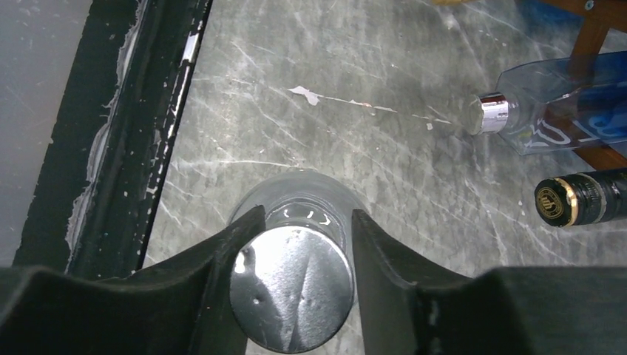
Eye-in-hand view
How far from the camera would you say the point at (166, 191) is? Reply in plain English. The point at (166, 191) is at a depth of 32.0 cm.
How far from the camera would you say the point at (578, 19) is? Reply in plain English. The point at (578, 19) is at a depth of 35.6 cm.
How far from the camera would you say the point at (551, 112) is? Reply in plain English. The point at (551, 112) is at a depth of 23.9 cm.
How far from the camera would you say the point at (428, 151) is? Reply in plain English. The point at (428, 151) is at a depth of 33.3 cm.
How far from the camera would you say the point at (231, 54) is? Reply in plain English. The point at (231, 54) is at a depth of 34.0 cm.
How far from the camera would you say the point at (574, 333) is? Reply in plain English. The point at (574, 333) is at a depth of 3.0 cm.
